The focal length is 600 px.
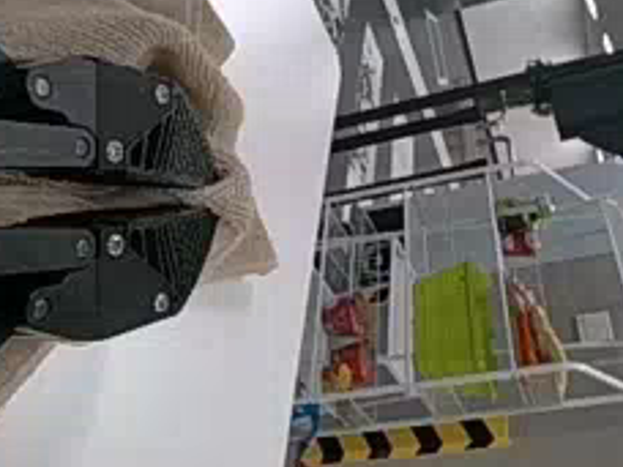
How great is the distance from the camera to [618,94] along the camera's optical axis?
1923mm

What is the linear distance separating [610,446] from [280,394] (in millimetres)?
1986

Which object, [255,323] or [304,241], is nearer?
[255,323]

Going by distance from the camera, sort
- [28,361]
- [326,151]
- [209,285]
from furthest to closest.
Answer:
[326,151]
[209,285]
[28,361]

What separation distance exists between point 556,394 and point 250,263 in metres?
1.302

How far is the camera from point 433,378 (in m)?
1.578

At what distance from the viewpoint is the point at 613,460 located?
2.154 m

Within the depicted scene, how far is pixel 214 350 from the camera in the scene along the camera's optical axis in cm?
48.3

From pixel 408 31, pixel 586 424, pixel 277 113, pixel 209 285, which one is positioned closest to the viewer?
pixel 209 285

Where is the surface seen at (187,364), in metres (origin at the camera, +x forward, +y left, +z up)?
(0.450, 0.085, -0.092)

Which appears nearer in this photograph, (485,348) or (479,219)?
(485,348)

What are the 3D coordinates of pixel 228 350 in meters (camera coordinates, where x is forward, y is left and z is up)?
(0.502, 0.064, -0.093)

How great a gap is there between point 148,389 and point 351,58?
4.004 metres

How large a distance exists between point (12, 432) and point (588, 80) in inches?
81.92

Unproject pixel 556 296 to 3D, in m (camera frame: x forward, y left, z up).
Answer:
(2.272, -0.979, -0.257)

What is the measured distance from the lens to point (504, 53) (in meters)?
10.191

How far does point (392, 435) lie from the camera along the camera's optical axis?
7.328ft

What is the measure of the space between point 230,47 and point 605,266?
2.149 meters

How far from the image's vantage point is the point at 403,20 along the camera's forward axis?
6154mm

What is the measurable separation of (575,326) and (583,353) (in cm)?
11.0

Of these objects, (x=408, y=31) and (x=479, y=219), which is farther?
(x=408, y=31)

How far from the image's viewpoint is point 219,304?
502 millimetres

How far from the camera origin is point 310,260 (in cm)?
68.4
